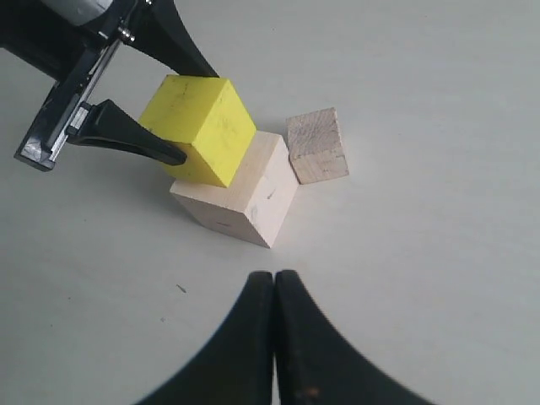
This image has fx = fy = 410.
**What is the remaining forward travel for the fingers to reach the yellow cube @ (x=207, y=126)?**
0.189m

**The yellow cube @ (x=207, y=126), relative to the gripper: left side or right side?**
Left

